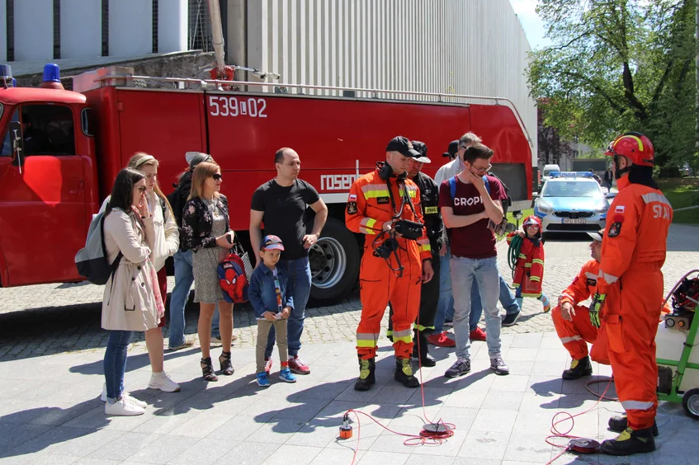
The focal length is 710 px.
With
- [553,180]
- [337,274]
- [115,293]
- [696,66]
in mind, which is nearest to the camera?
[115,293]

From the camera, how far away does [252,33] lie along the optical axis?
13.9 metres

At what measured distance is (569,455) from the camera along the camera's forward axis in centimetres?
426

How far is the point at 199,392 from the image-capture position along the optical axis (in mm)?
5736

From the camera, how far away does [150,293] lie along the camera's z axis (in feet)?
17.3

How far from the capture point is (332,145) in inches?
367

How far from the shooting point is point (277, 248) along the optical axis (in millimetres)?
5677

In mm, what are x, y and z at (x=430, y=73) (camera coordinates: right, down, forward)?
(3044, -5985, 26569)

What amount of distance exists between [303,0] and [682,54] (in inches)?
608

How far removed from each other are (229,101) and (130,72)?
3.99ft

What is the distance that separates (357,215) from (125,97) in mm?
3491

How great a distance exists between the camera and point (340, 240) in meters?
9.27

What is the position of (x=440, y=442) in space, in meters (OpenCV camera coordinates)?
(0.57, 1.33, 4.54)

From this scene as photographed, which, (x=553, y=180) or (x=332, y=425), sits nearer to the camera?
(x=332, y=425)

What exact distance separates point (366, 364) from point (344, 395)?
0.98 feet

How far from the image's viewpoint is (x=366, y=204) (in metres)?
5.71

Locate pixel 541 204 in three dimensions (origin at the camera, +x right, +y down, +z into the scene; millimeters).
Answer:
(4834, -720, 17896)

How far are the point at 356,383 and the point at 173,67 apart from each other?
1006cm

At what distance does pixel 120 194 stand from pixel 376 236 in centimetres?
195

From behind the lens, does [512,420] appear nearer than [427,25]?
Yes

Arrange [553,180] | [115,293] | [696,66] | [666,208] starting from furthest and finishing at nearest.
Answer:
[696,66]
[553,180]
[115,293]
[666,208]

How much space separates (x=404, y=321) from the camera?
18.8ft

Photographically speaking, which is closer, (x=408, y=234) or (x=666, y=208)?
(x=666, y=208)
